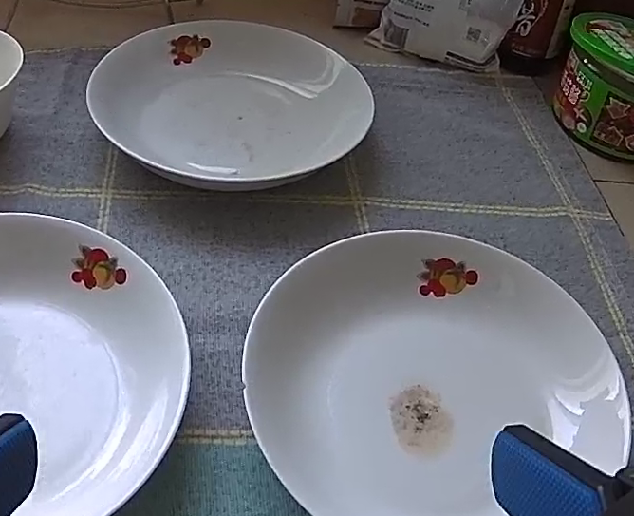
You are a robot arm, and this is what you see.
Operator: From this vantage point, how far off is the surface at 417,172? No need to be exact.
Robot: Approx. 45 cm.
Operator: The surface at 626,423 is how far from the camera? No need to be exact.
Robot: Approx. 30 cm.
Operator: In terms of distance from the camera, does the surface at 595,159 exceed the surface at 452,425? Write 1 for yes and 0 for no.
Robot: 1
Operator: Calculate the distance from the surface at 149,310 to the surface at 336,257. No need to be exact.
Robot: Approx. 9 cm.
